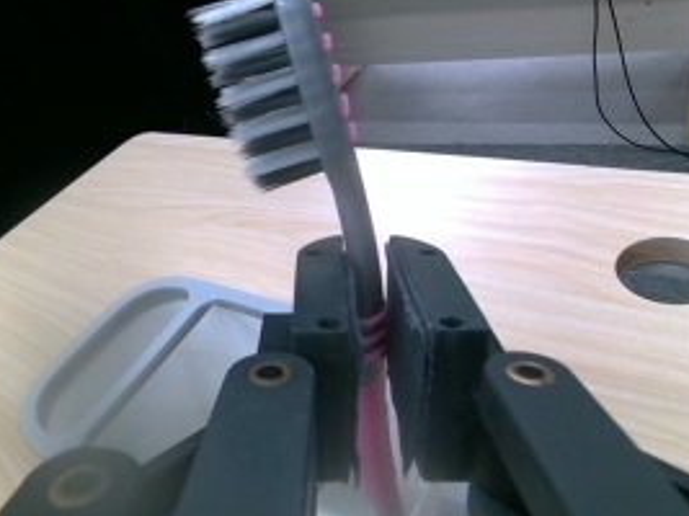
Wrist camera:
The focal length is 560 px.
[INFO] pixel of the toothbrush: (339,174)
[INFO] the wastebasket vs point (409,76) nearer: not visible
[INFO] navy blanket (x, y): not in view
